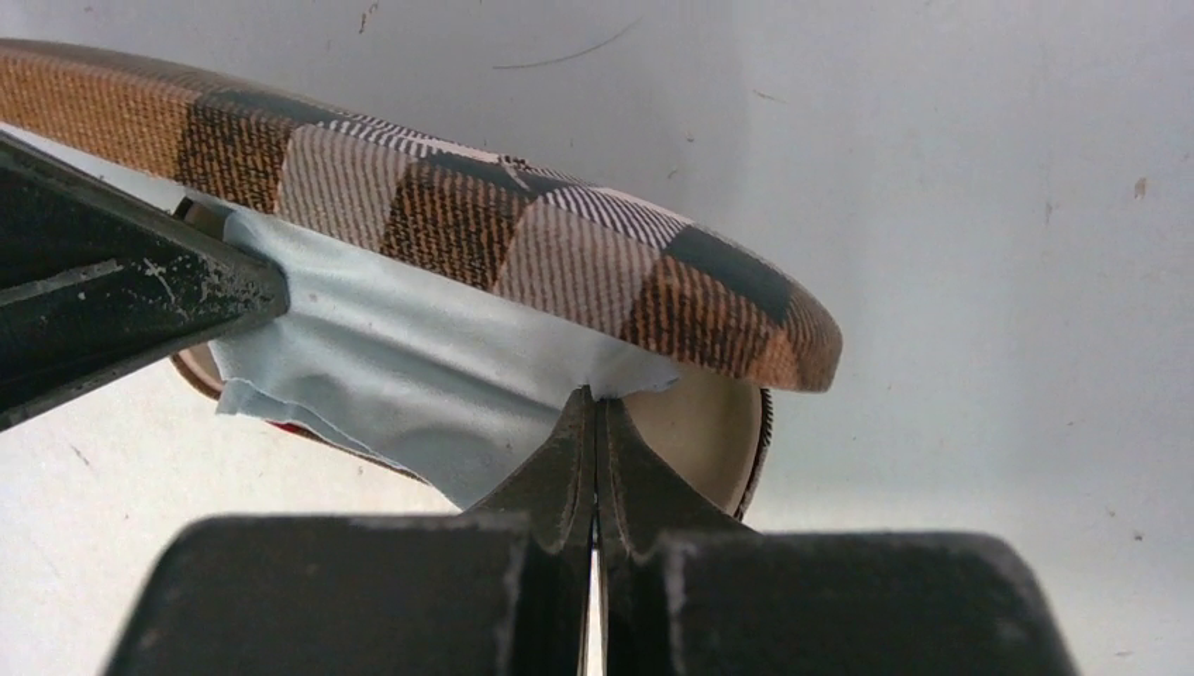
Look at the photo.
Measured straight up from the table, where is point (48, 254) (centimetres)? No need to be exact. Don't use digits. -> six centimetres
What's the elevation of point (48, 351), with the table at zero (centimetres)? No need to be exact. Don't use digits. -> six centimetres
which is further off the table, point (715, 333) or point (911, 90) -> point (715, 333)
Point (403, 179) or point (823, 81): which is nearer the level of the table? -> point (823, 81)
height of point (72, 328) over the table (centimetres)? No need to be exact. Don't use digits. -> five centimetres
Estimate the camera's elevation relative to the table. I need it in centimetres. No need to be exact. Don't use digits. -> fifteen centimetres
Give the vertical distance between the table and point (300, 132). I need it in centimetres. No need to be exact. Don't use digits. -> seven centimetres
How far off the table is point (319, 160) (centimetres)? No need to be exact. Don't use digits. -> seven centimetres
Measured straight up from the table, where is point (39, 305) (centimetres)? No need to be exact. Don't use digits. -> six centimetres
